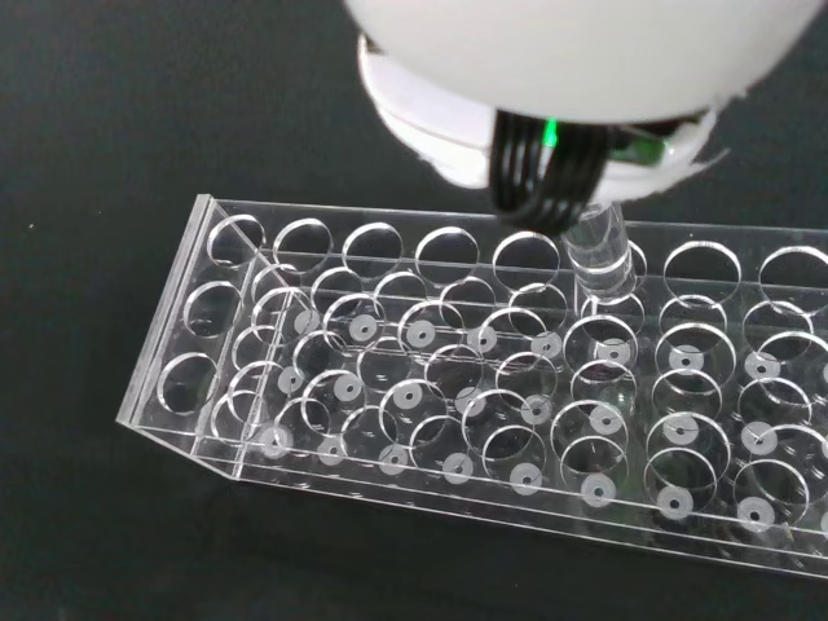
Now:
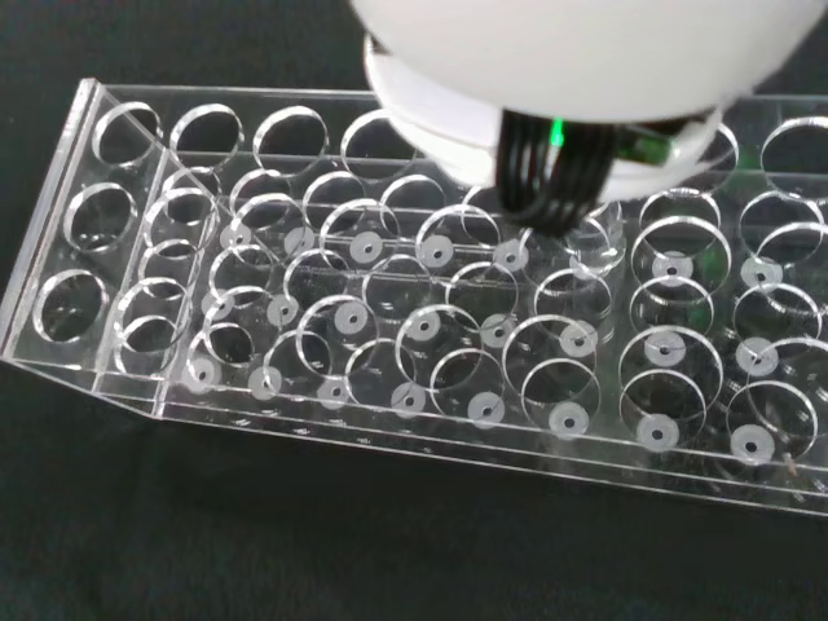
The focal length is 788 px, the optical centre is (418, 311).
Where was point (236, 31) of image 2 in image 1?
[307, 144]
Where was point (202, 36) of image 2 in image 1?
[277, 148]
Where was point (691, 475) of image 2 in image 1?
[704, 538]
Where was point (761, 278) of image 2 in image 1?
[761, 370]
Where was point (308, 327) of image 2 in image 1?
[370, 402]
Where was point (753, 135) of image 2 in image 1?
[753, 258]
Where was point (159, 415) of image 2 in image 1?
[237, 477]
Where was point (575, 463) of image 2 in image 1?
[603, 527]
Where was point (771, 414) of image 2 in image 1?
[771, 488]
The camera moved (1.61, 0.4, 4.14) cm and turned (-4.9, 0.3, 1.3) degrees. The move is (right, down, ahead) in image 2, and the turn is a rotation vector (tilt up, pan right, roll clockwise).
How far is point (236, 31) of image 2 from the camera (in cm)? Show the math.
Match in image 1: (307, 144)
Lens distortion: small
With the camera's turn undone = (307, 144) rotated by (4.9, -0.3, -1.3) degrees = (296, 75)
Parallax in x = 296 − 236 = 60 px
Pixels from centre = 296 − 418 = -122 px
Depth = (focal length × move right − pixels from centre × move ahead) / parallax = (788 × 1.61 − (-122) × 4.14) / 60 = (1268.68 − (-505.08)) / 60 = 1773.76 / 60 = 29.6 cm
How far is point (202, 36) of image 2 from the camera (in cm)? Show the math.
Match in image 1: (277, 148)
Lens distortion: small
With the camera's turn undone = (277, 148) rotated by (4.9, -0.3, -1.3) degrees = (265, 79)
Parallax in x = 265 − 202 = 63 px
Pixels from centre = 265 − 418 = -153 px
Depth = (focal length × move right − pixels from centre × move ahead) / parallax = (788 × 1.61 − (-153) × 4.14) / 63 = (1268.68 − (-633.42)) / 63 = 1902.1 / 63 = 30.2 cm
